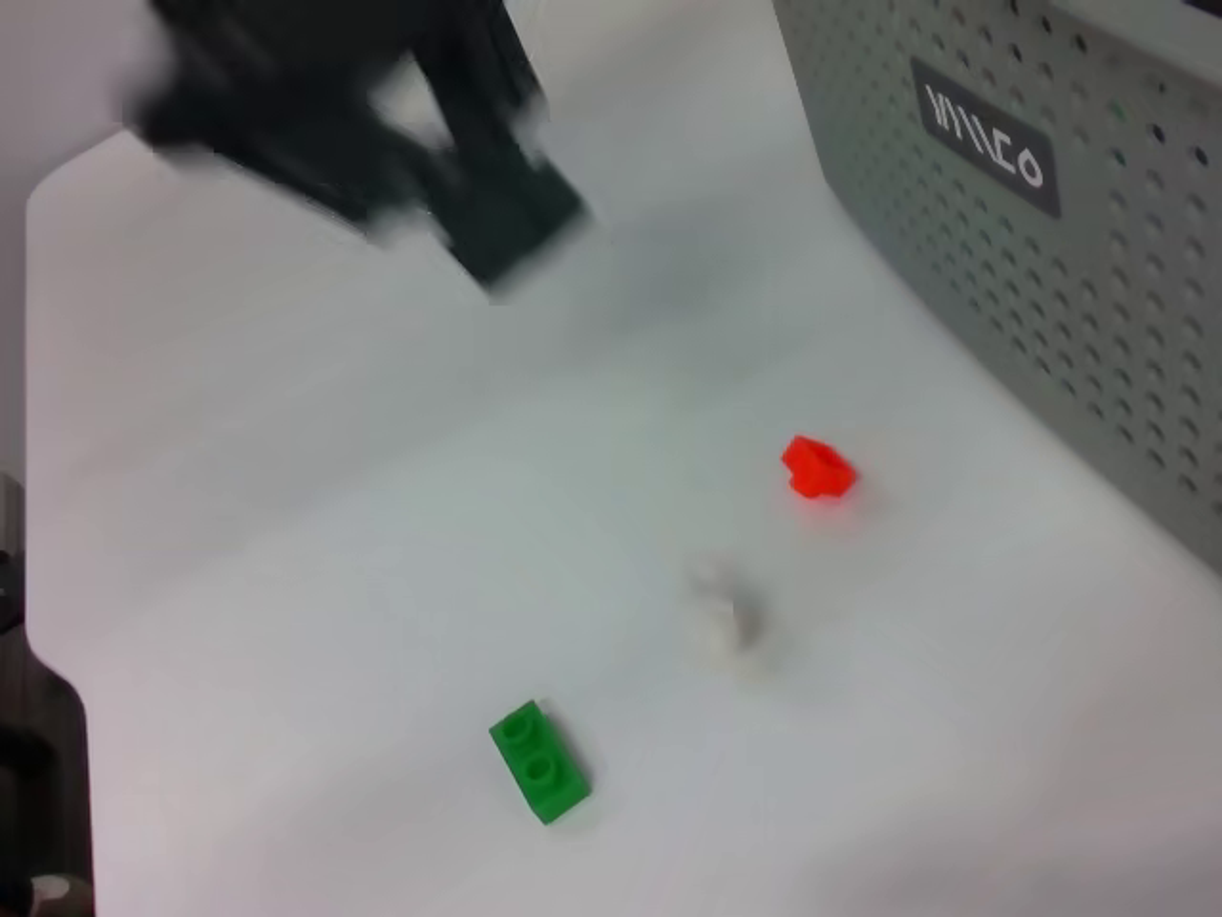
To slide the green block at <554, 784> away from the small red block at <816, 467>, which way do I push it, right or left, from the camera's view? left
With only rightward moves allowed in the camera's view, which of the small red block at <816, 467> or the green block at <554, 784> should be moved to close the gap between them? the green block
